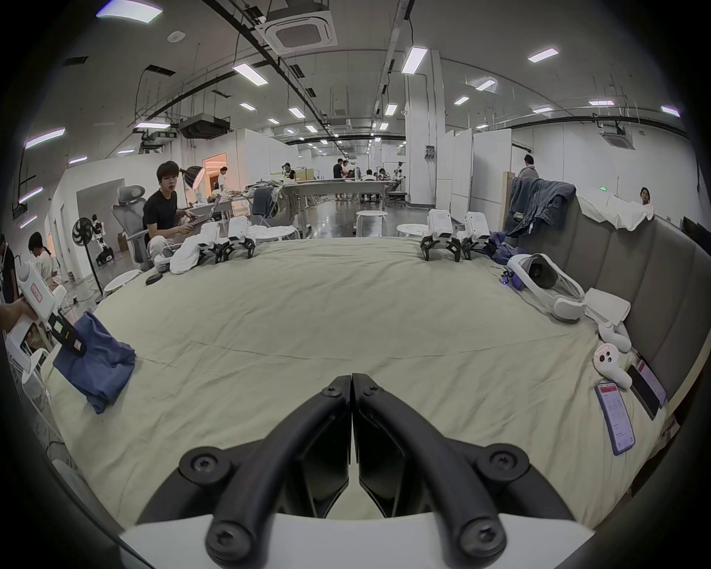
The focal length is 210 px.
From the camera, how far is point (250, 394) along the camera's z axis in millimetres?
264

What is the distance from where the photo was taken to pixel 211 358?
0.323 m

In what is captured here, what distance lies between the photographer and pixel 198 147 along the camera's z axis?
4.876 m

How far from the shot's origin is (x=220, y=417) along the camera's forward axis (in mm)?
219

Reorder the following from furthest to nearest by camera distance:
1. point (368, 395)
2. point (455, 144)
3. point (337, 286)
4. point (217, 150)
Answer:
point (217, 150) → point (455, 144) → point (337, 286) → point (368, 395)

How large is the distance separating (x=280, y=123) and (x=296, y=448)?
8.667 m

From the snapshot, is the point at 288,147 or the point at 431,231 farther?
the point at 288,147

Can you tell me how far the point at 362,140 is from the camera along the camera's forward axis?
6014 mm

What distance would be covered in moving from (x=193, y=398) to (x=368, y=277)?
523mm

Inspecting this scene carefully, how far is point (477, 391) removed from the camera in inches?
10.28

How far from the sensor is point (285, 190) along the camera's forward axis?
2.105 metres

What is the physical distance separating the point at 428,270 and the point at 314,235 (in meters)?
2.871

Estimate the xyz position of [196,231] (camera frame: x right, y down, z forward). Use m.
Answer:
(-1.370, -0.458, 1.439)

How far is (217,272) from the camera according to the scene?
705 mm

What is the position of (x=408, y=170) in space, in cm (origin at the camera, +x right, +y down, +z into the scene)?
(145.6, -317.2, 515.7)

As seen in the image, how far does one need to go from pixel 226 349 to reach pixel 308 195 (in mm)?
2170

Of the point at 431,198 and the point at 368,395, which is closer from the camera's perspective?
the point at 368,395

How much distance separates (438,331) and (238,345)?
15.62 inches

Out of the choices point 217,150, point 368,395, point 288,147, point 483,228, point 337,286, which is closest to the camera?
point 368,395

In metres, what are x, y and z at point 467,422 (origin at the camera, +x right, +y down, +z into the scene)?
(0.151, 0.186, 0.219)

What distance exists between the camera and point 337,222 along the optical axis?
4134 millimetres

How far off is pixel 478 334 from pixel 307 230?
2.863 meters

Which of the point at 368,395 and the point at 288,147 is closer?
the point at 368,395
